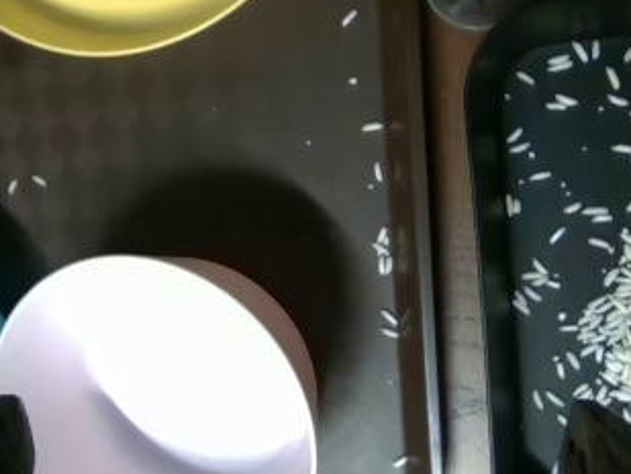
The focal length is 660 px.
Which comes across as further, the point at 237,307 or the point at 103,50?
the point at 103,50

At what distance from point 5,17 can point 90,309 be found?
0.112m

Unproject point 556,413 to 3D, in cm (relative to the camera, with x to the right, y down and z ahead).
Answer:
(8.1, 5.9, 22.7)

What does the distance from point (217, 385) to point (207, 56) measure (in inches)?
4.86

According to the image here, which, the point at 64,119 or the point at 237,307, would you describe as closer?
the point at 237,307

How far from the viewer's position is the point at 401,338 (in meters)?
0.235

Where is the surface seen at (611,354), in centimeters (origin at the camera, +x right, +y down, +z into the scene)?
(9.5, 3.8, 21.9)

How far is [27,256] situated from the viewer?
0.886 feet

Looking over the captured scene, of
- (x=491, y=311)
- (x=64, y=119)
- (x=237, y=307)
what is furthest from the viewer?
(x=64, y=119)

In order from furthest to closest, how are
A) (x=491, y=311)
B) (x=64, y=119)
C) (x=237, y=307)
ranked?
(x=64, y=119) → (x=491, y=311) → (x=237, y=307)

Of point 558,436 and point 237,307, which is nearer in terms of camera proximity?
point 237,307

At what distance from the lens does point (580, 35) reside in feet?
0.666

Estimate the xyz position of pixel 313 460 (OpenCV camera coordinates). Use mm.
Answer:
(-1, 66, 200)

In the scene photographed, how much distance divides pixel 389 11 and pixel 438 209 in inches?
2.63

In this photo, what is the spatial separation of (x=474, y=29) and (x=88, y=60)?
142mm

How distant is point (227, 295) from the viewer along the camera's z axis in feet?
0.668

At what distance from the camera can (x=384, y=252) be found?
0.757 feet

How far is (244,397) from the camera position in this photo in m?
0.254

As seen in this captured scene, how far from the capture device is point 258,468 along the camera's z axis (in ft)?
0.842

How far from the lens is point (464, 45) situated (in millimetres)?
211

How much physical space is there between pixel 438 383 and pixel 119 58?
16.5cm

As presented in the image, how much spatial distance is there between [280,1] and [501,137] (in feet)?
0.285

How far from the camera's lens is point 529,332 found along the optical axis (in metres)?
0.225
